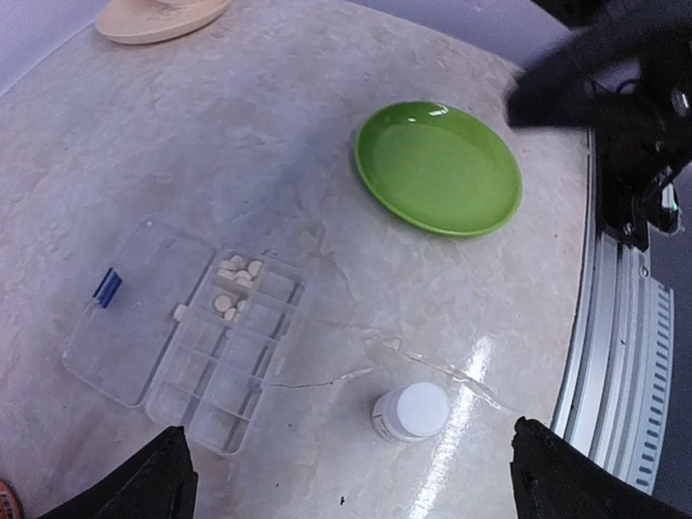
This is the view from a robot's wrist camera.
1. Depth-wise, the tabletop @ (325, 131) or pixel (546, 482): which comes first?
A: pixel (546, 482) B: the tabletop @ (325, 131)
A
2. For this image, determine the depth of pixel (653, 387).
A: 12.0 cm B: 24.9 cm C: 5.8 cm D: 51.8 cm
B
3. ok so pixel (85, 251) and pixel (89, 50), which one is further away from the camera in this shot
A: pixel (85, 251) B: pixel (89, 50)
B
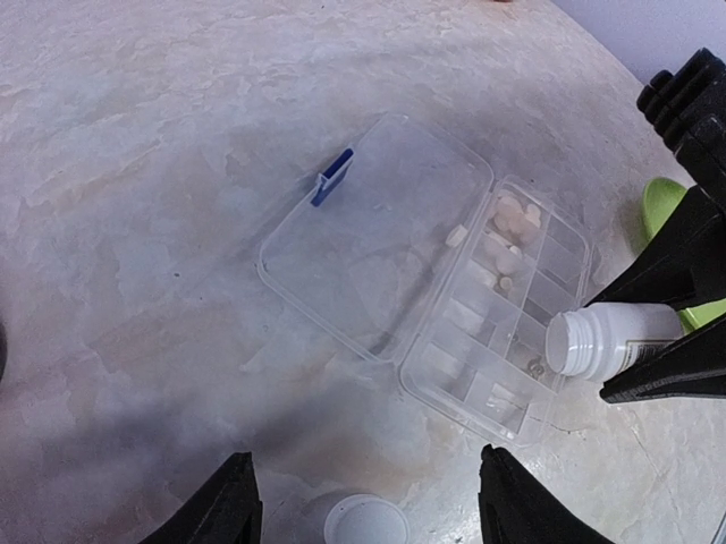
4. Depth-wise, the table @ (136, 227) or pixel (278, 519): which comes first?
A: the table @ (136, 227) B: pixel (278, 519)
B
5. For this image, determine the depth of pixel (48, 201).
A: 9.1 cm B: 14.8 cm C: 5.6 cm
B
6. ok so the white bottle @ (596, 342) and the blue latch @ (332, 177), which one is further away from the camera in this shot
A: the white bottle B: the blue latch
B
